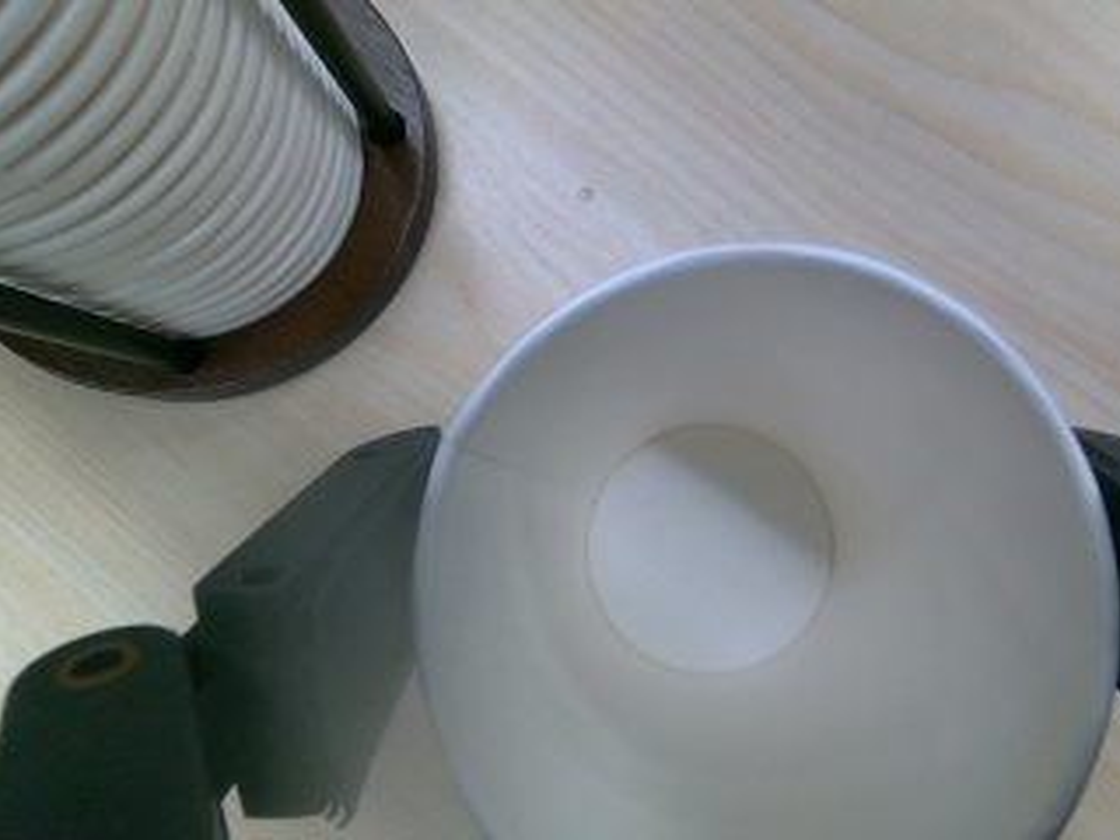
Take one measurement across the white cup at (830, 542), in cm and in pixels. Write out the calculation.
Real size: about 7.5 cm
Edges: (421, 542), (1107, 542)
Apparent size = 1107 - 421 = 686 px
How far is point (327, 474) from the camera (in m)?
0.084
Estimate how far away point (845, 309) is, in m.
0.094
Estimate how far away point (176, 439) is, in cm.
16.7
